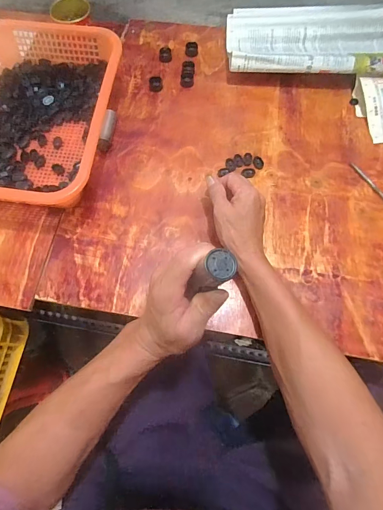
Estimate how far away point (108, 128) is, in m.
0.549
